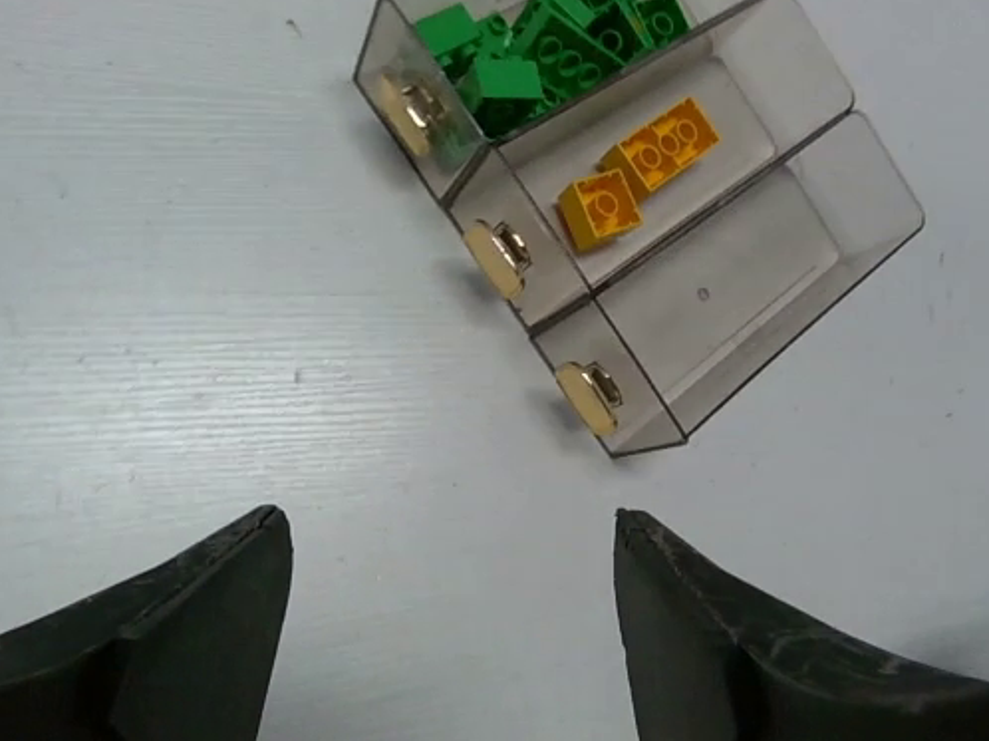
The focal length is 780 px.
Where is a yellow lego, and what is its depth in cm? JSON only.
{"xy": [596, 203], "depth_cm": 40.2}
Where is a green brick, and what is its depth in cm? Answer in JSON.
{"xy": [662, 14], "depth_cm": 43.6}
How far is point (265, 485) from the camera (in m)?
0.347
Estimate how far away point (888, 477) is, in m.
0.479
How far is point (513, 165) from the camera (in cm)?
41.3
